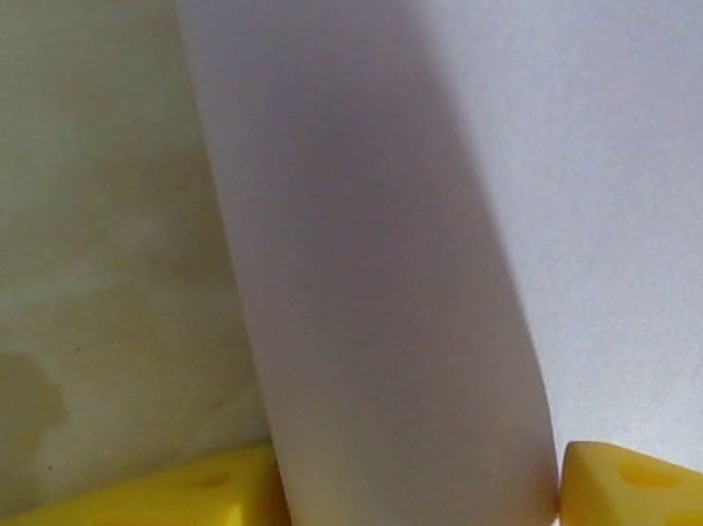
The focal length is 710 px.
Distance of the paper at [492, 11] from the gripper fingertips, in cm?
About 6.0cm

